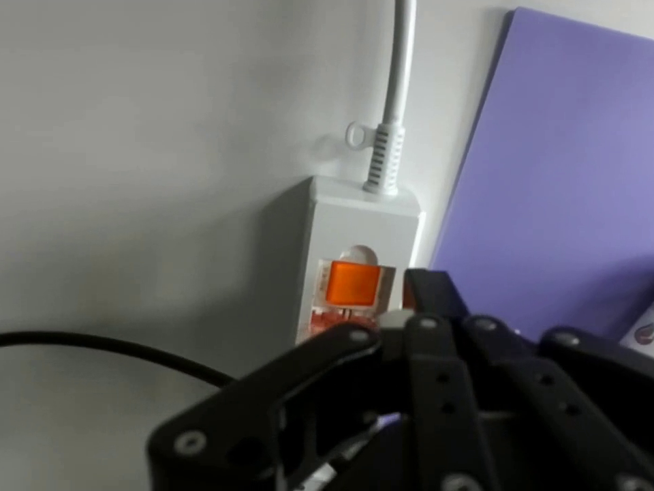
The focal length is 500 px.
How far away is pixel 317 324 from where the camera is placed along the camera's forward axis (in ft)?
0.74

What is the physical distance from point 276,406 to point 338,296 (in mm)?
127

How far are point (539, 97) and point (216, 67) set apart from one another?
144 mm

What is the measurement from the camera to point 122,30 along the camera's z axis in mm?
217

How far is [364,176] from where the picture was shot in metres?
0.24

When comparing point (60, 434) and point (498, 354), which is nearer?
point (498, 354)

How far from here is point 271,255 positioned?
254mm

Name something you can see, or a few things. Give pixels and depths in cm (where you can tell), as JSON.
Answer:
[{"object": "purple mat", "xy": [588, 170], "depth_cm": 23.4}, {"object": "black cable", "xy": [70, 337]}, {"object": "white cable", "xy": [401, 61]}]

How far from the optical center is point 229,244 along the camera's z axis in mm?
253

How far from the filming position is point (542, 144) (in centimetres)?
23.0

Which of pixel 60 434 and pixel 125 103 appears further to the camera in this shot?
pixel 60 434

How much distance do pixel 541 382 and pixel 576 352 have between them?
24 millimetres

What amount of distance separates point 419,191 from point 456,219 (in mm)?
23

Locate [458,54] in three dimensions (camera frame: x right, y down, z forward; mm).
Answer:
(57, -83, 216)

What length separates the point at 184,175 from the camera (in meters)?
0.24

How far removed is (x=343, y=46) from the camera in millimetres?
218

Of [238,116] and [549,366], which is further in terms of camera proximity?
[238,116]

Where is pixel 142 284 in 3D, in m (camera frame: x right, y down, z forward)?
(-0.096, 0.020, 0.262)
